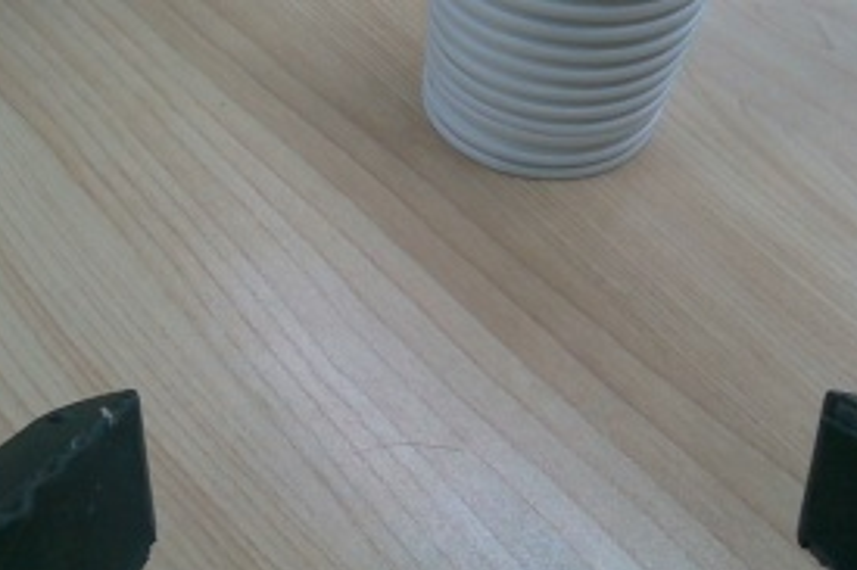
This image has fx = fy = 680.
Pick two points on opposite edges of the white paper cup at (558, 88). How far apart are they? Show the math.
True size ≈ 6.6 cm
Edge pixels: (425, 88), (668, 88)
Size in the image = 668 - 425 = 243 px
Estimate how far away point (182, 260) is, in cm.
17.4
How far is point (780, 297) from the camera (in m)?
0.17
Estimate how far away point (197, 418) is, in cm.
15.1
